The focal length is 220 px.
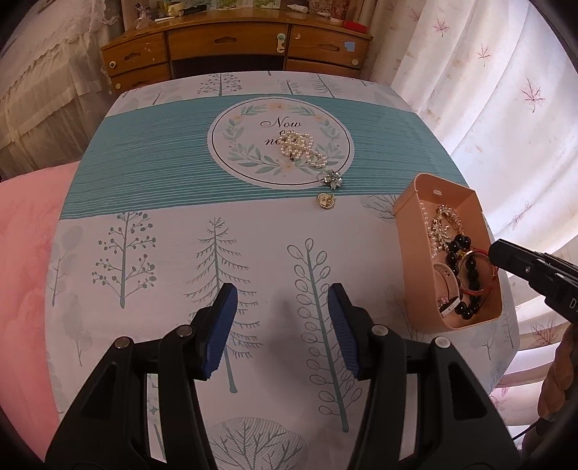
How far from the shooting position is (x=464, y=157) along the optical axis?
1.215ft

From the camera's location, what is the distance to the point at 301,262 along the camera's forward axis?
0.675 ft

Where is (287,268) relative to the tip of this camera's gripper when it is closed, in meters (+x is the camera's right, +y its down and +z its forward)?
(0.004, 0.003, 0.071)

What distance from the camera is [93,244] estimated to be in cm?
18.4

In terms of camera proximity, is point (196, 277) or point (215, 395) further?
point (196, 277)

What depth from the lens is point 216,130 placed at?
28.2 centimetres

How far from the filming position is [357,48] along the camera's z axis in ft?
2.223

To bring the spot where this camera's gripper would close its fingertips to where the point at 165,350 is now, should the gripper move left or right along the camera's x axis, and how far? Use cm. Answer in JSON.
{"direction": "left", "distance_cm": 4.2}

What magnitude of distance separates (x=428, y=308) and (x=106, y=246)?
32.9cm

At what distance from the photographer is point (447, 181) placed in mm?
221

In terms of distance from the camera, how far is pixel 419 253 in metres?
0.187

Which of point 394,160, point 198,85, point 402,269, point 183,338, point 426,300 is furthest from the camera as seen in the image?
point 198,85

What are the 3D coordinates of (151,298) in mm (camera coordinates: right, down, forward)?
(-122, 65, 172)

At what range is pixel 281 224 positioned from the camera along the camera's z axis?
8.77 inches

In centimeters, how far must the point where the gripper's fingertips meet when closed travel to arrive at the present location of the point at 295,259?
7.7

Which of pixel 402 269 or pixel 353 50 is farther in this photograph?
pixel 353 50

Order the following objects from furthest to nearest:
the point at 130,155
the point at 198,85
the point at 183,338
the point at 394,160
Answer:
the point at 198,85, the point at 394,160, the point at 130,155, the point at 183,338

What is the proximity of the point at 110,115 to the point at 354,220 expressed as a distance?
471 millimetres

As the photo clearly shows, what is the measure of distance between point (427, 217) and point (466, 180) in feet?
1.003

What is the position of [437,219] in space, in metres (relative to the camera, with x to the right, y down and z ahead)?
(0.197, -0.009, 0.235)

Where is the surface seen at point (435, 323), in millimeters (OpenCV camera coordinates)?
(136, 86, 150)

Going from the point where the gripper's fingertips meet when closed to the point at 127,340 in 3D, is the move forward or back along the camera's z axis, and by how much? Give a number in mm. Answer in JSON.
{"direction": "back", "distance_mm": 66}

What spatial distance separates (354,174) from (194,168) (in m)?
0.200

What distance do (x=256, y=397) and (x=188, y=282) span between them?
119mm

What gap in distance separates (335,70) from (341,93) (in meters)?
0.598

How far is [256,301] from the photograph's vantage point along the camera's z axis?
18.4cm

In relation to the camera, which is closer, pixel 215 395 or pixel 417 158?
pixel 215 395
